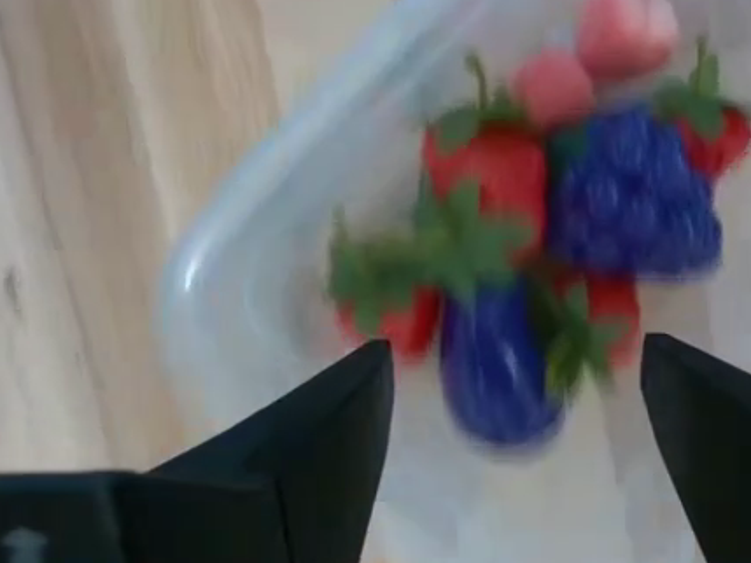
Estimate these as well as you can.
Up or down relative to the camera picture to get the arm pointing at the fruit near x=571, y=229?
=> up
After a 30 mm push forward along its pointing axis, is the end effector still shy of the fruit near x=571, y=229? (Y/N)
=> Y
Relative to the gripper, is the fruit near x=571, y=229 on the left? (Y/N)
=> N
